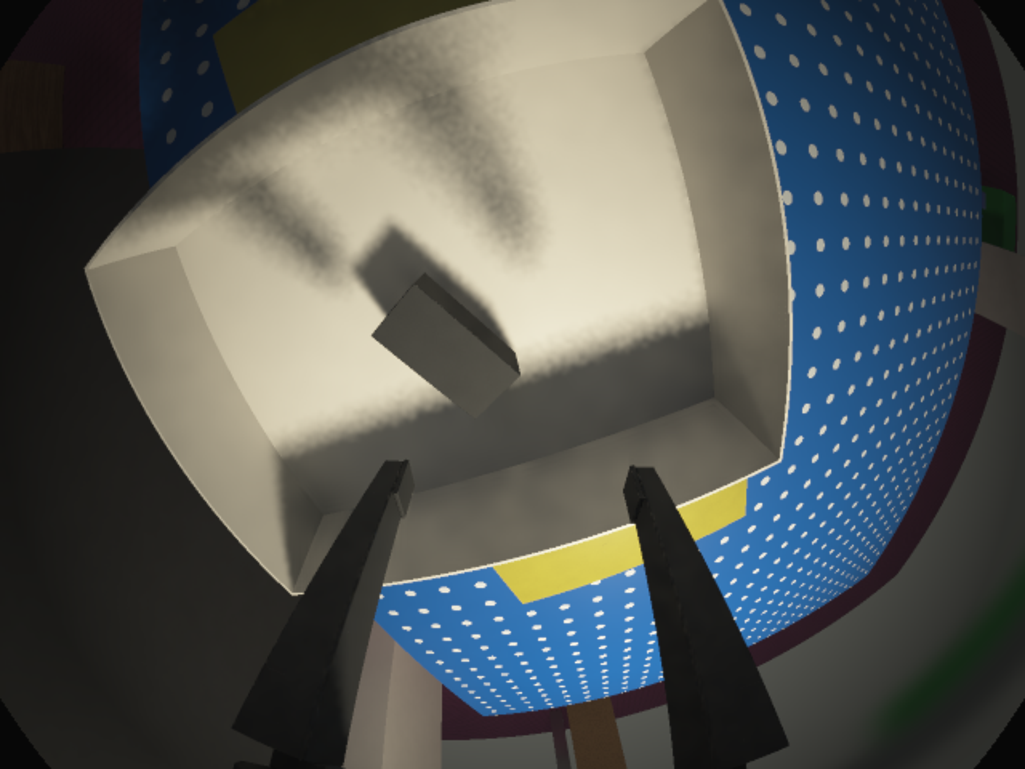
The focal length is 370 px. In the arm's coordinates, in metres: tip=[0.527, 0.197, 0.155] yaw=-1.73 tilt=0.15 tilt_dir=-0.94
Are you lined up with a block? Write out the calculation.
Block: at (449, 346)
Spot straight below the gripper: (505, 382)
Gap right in the image ≈ -0.029 m
Gap up in the image ≈ 0.035 m
Image right, in the arm's axes = (cos(yaw), sin(yaw)) = (cos(-1.73), sin(-1.73)) = (-0.159, -0.987)
Image up, in the arm's axes = (-sin(yaw), cos(yaw)) = (0.987, -0.159)
Move = gap right × image right + gap up × image up = -0.029 × (-0.159, -0.987) + 0.035 × (0.987, -0.159) = (0.039, 0.023) m
New position = tip + move = (0.527, 0.197) + (0.039, 0.023) = (0.566, 0.220) m
Length of the move = √(0.039² + 0.023²) = 0.045 m
Lined up (within 0.02 m)? 0.045 ≥ 0.02, so no
